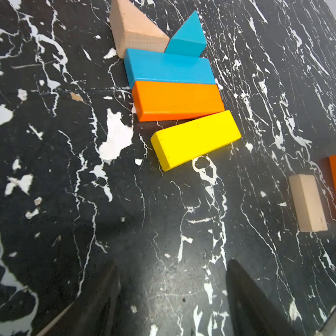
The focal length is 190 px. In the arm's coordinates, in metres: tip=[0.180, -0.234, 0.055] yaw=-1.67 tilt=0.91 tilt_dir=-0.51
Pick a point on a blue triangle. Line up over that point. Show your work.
Blue triangle: at (187, 36)
Going straight down, the gripper lands at: (144, 260)
Error right in the image ≈ 0.022 m
Error up in the image ≈ 0.177 m
Image right, in the arm's axes = (cos(yaw), sin(yaw)) = (cos(-1.67), sin(-1.67)) = (-0.099, -0.995)
Image up, in the arm's axes = (-sin(yaw), cos(yaw)) = (0.995, -0.099)
Move = error right * image right + error up * image up = 0.022 * (-0.099, -0.995) + 0.177 * (0.995, -0.099) = (0.174, -0.039) m
New position = tip + move = (0.180, -0.234) + (0.174, -0.039) = (0.354, -0.273) m
Distance to move = sqrt(0.174^2 + (-0.039)^2) = 0.178 m
Lined up before the move (within 0.02 m)? 0.178 >= 0.02, so no
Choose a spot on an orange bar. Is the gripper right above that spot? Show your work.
Orange bar: at (176, 100)
Going straight down, the gripper lands at: (144, 260)
Error right in the image ≈ 0.018 m
Error up in the image ≈ 0.121 m
Image right, in the arm's axes = (cos(yaw), sin(yaw)) = (cos(-1.67), sin(-1.67)) = (-0.099, -0.995)
Image up, in the arm's axes = (-sin(yaw), cos(yaw)) = (0.995, -0.099)
Move = error right * image right + error up * image up = 0.018 * (-0.099, -0.995) + 0.121 * (0.995, -0.099) = (0.119, -0.030) m
New position = tip + move = (0.180, -0.234) + (0.119, -0.030) = (0.299, -0.264) m
Distance to move = sqrt(0.119^2 + (-0.030)^2) = 0.123 m
Lined up (within 0.02 m)? 0.123 >= 0.02, so no
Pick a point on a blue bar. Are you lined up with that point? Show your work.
Blue bar: at (168, 68)
Going straight down, the gripper lands at: (144, 260)
Error right in the image ≈ 0.010 m
Error up in the image ≈ 0.151 m
Image right, in the arm's axes = (cos(yaw), sin(yaw)) = (cos(-1.67), sin(-1.67)) = (-0.099, -0.995)
Image up, in the arm's axes = (-sin(yaw), cos(yaw)) = (0.995, -0.099)
Move = error right * image right + error up * image up = 0.010 * (-0.099, -0.995) + 0.151 * (0.995, -0.099) = (0.149, -0.025) m
New position = tip + move = (0.180, -0.234) + (0.149, -0.025) = (0.329, -0.259) m
Distance to move = sqrt(0.149^2 + (-0.025)^2) = 0.151 m
Lined up (within 0.02 m)? 0.151 >= 0.02, so no
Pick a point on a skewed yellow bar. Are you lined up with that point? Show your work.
Skewed yellow bar: at (195, 139)
Going straight down, the gripper lands at: (144, 260)
Error right in the image ≈ 0.036 m
Error up in the image ≈ 0.089 m
Image right, in the arm's axes = (cos(yaw), sin(yaw)) = (cos(-1.67), sin(-1.67)) = (-0.099, -0.995)
Image up, in the arm's axes = (-sin(yaw), cos(yaw)) = (0.995, -0.099)
Move = error right * image right + error up * image up = 0.036 * (-0.099, -0.995) + 0.089 * (0.995, -0.099) = (0.085, -0.045) m
New position = tip + move = (0.180, -0.234) + (0.085, -0.045) = (0.265, -0.279) m
Distance to move = sqrt(0.085^2 + (-0.045)^2) = 0.096 m
Lined up (within 0.02 m)? 0.096 >= 0.02, so no
